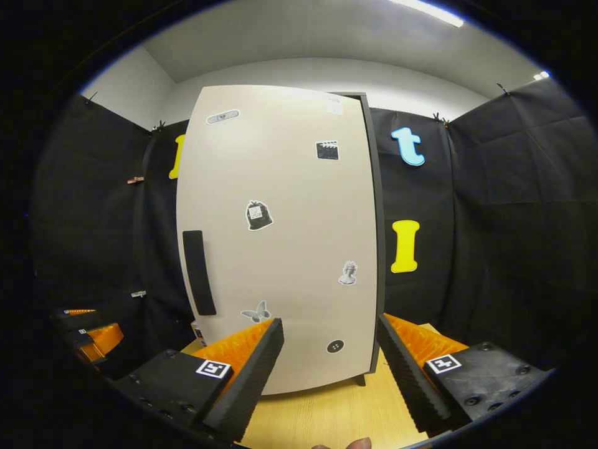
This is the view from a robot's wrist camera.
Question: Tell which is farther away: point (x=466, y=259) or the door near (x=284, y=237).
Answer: point (x=466, y=259)

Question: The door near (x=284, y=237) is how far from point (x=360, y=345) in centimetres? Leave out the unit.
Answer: 31.3

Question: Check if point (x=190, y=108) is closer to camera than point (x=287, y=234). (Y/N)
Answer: N

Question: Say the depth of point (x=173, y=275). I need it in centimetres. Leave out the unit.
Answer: 85.4

